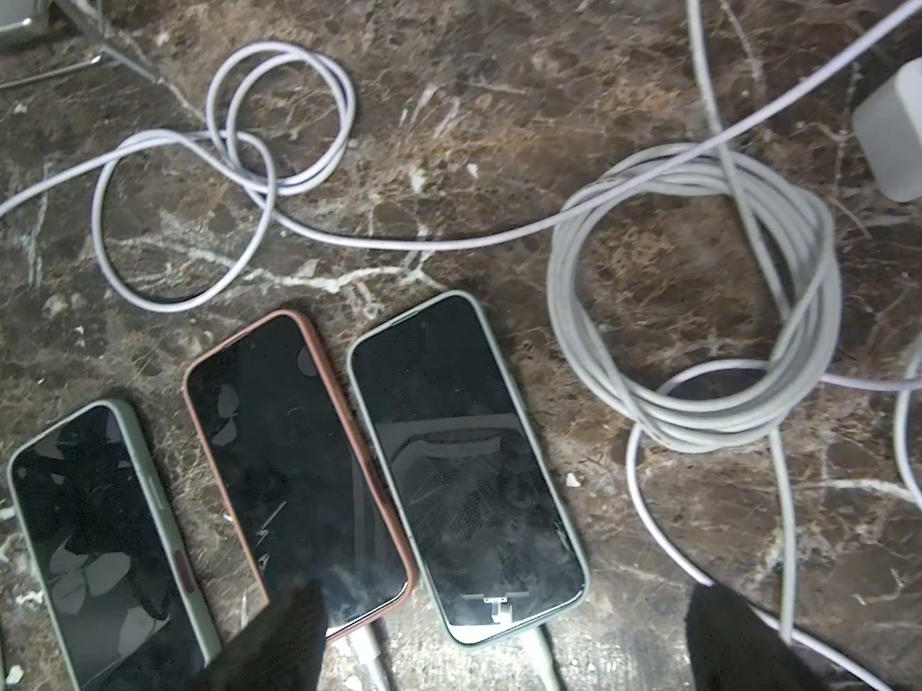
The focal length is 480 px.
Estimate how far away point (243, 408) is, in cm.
24.7
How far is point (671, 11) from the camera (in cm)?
25.0
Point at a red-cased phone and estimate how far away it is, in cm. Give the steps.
Position in the image: (297, 476)
Edges: (233, 335), (362, 628)
Apparent size = sqrt((362 - 233)**2 + (628 - 335)**2) = 320 px
Real size ~ 15.1 cm
Depth = focal length * real size / apparent size = 480 * 15.1 / 320 = 22.6 cm
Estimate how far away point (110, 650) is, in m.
0.24
